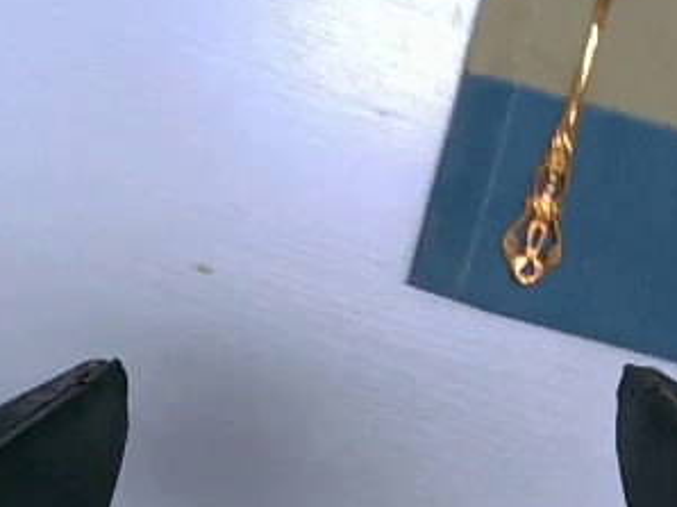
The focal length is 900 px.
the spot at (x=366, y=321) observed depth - 39.3 centimeters
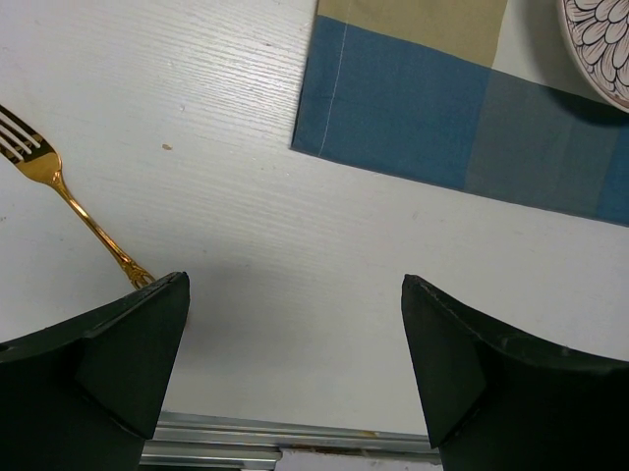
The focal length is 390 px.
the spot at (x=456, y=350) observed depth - 9.3 centimeters
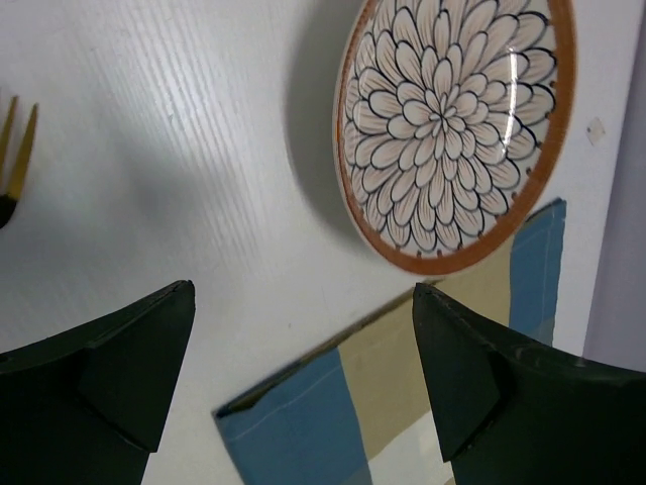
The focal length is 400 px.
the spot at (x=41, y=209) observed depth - 17.3 centimeters
